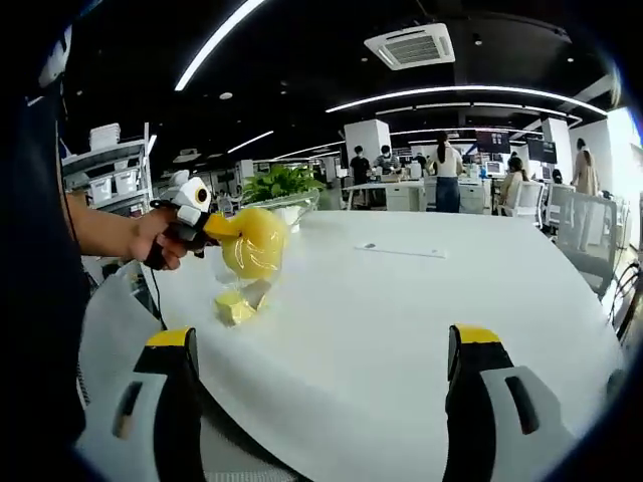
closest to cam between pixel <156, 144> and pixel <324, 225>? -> pixel <324, 225>
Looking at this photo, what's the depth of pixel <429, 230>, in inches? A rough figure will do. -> 30 in, roughly.
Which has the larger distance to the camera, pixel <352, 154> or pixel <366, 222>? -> Pixel <352, 154> is further.
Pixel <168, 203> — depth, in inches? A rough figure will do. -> Estimated at 10 in.
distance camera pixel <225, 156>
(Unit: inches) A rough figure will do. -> The camera is 212 in from pixel <225, 156>.
